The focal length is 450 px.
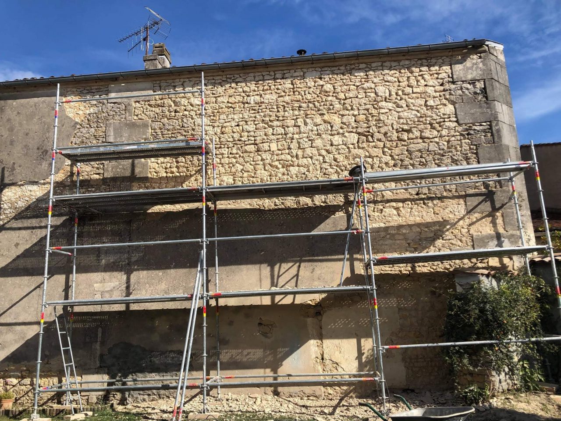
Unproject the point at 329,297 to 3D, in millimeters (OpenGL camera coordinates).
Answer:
(734, -1313, -6824)

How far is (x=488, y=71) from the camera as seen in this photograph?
756 centimetres

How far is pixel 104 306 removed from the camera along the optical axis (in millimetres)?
6961

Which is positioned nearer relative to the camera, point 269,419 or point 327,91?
point 269,419

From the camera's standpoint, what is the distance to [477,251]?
5.90 m

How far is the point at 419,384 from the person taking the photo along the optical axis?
6500 mm

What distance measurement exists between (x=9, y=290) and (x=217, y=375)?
3.64 m

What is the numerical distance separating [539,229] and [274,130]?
5358 millimetres

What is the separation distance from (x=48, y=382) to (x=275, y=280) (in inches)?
150

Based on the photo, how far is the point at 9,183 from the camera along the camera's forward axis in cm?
779

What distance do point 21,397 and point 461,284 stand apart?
22.2 ft

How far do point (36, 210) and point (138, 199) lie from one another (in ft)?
6.41

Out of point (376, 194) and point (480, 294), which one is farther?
point (376, 194)

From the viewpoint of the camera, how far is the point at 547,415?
542 cm

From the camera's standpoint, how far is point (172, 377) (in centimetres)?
670

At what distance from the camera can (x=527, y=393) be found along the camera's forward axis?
237 inches

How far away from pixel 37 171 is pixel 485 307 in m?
7.35

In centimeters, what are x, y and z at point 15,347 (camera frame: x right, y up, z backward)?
(-411, -213, -705)

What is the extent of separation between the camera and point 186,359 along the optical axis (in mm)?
6246

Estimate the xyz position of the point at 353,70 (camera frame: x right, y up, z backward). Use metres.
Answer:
(1.25, 2.41, -7.84)
